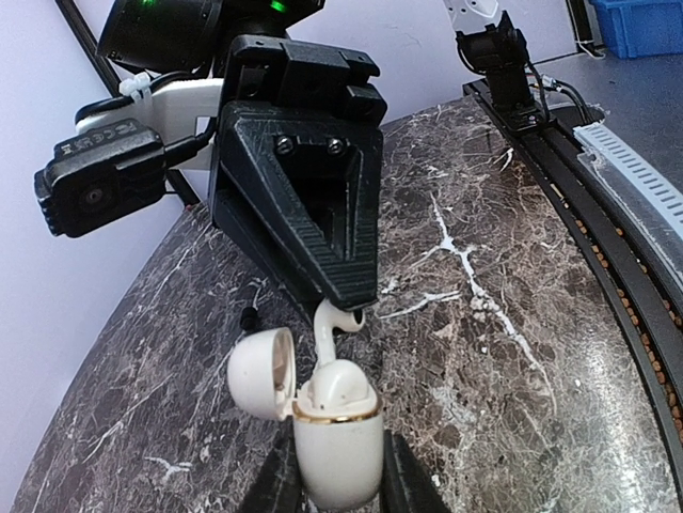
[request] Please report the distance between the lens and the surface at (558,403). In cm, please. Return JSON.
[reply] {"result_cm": 18.0}
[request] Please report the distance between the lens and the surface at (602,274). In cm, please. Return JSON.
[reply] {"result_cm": 22.7}
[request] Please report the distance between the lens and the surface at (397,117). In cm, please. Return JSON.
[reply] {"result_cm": 73.3}
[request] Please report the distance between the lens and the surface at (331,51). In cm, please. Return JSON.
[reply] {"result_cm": 13.7}
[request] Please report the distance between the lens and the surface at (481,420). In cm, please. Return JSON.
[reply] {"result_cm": 19.8}
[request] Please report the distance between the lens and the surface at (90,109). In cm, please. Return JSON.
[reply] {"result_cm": 11.7}
